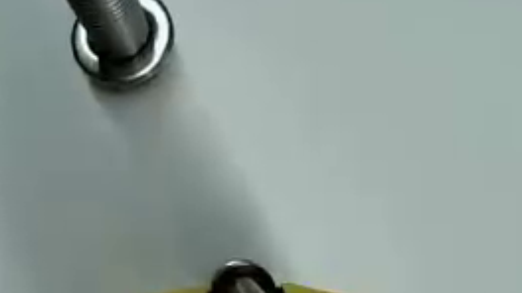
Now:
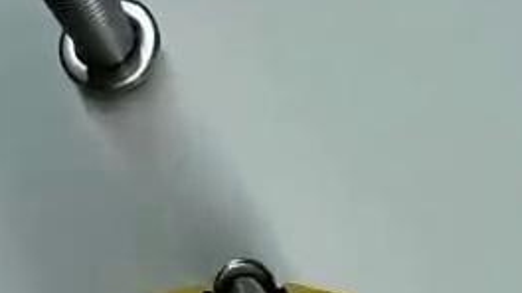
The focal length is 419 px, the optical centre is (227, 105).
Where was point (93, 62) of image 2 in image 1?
[106, 53]
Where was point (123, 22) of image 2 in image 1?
[139, 15]
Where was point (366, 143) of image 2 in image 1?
[376, 151]
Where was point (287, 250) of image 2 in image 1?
[287, 249]
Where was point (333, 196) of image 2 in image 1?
[339, 203]
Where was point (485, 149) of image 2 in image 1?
[493, 163]
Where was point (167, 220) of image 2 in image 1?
[171, 217]
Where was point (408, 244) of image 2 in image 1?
[411, 254]
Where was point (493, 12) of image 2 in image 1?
[508, 27]
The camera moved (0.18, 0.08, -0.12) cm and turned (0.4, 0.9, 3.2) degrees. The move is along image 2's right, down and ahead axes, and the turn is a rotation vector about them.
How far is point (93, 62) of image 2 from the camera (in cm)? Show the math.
In image 1: (106, 53)
Lens distortion: too large to triangulate
Estimated depth ≈ 13.3 cm
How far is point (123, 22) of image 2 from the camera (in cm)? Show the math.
In image 1: (139, 15)
Lens distortion: small
With the camera's turn undone = (139, 15) rotated by (-0.4, -0.9, -3.2) degrees = (127, 23)
Parallax in x = 127 - 123 = 4 px, too small to triangulate
Estimated depth ≈ 12.4 cm
